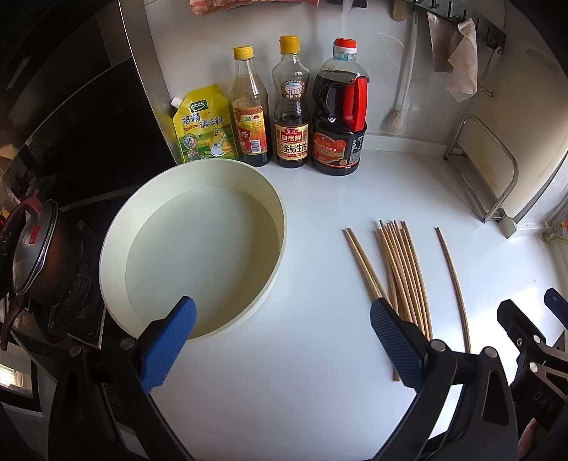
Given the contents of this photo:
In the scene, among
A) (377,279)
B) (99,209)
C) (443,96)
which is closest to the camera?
(377,279)

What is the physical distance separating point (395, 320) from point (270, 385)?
0.212 metres

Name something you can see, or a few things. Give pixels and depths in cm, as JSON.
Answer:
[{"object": "round cream plastic basin", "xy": [192, 248], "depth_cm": 30.7}]

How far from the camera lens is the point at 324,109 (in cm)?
30.8

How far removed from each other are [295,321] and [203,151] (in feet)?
1.237

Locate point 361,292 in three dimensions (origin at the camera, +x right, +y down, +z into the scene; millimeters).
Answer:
(109, 76, 284)

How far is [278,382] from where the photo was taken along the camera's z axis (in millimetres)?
224

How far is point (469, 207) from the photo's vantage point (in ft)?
1.170

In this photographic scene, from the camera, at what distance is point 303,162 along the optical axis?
421 mm

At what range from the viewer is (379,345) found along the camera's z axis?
0.792 feet

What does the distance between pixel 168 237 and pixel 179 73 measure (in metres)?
0.319

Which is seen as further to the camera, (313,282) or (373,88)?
(373,88)

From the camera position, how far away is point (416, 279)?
0.281m

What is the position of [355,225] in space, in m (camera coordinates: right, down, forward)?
(0.117, -0.020, 0.344)

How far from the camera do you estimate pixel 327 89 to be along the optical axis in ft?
0.894

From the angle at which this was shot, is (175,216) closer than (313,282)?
No

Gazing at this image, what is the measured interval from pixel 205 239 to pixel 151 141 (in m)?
0.237

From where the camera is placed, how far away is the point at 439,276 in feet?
0.934
